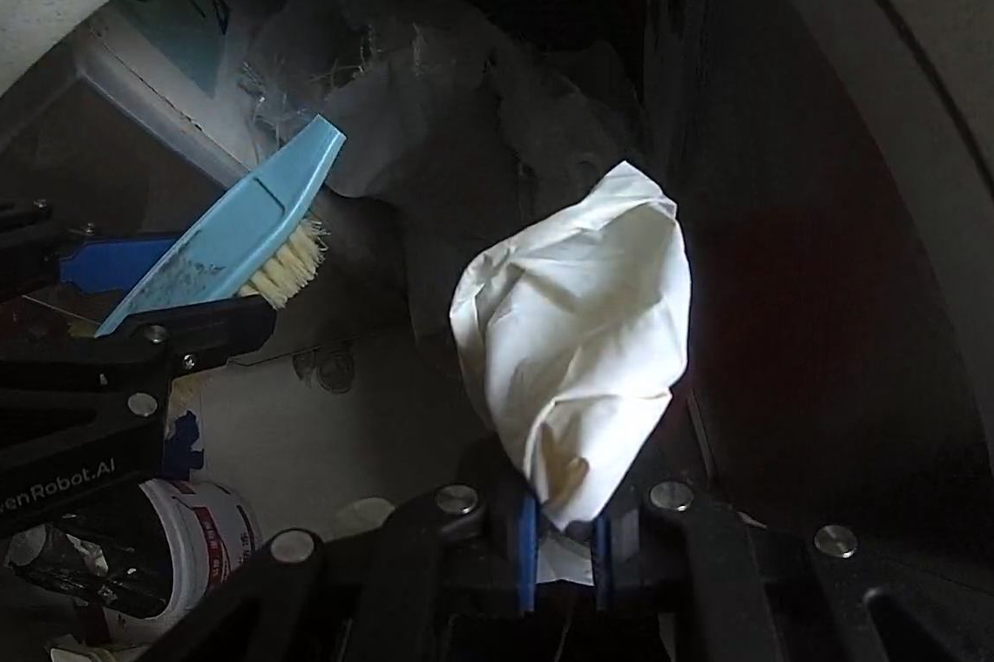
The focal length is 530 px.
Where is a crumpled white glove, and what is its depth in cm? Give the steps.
Position in the image: (580, 324)
Opposite edges: (484, 421), (691, 287)
Size in the image = sqrt((691 - 484)^2 + (421 - 287)^2) = 247 px
Real size ≈ 4.3 cm
Depth = focal length * real size / size in the image = 530 * 4.3 / 247 = 9.2 cm
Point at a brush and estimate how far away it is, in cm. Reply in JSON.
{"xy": [233, 237], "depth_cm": 13.3}
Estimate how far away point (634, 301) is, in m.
0.089
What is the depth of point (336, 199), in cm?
53.1
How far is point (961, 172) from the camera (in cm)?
9.0
